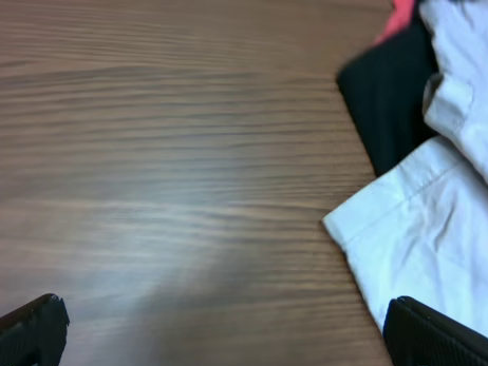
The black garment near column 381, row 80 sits 288 millimetres from the gripper's fingertips.
